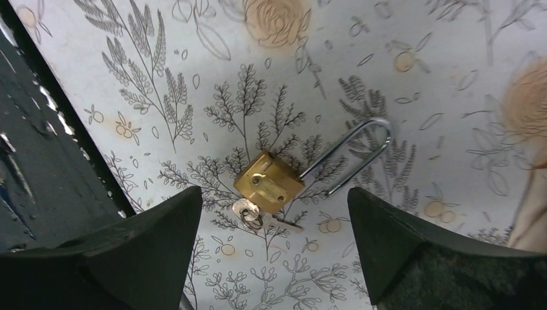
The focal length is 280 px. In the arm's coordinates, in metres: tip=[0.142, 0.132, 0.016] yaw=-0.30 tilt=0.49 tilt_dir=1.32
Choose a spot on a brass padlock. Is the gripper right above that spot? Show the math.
Brass padlock: at (268, 183)
Going straight down, the gripper lands at: (274, 191)
Error right in the picture ≈ -0.003 m
Error up in the picture ≈ 0.004 m
Picture right, in the arm's axes = (cos(yaw), sin(yaw)) = (cos(-0.30), sin(-0.30)) = (0.955, -0.296)
Picture up, in the arm's axes = (-sin(yaw), cos(yaw)) = (0.296, 0.955)
Move = error right · picture right + error up · picture up = -0.003 · (0.955, -0.296) + 0.004 · (0.296, 0.955) = (-0.002, 0.005) m
Goal = tip + move = (0.142, 0.132) + (-0.002, 0.005) = (0.140, 0.137) m
Distance to move = √((-0.002)² + 0.005²) = 0.005 m
Lined up (within 0.02 m)? 0.005 < 0.02, so yes
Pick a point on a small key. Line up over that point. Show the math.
Small key: at (270, 221)
Going straight down, the gripper lands at: (274, 191)
Error right in the picture ≈ -0.003 m
Error up in the picture ≈ -0.027 m
Picture right, in the arm's axes = (cos(yaw), sin(yaw)) = (cos(-0.30), sin(-0.30)) = (0.955, -0.296)
Picture up, in the arm's axes = (-sin(yaw), cos(yaw)) = (0.296, 0.955)
Move = error right · picture right + error up · picture up = -0.003 · (0.955, -0.296) + (-0.027) · (0.296, 0.955) = (-0.011, -0.025) m
Goal = tip + move = (0.142, 0.132) + (-0.011, -0.025) = (0.131, 0.107) m
Distance to move = √((-0.011)² + (-0.025)²) = 0.027 m
Lined up already (within 0.02 m)? 0.027 ≥ 0.02, so no
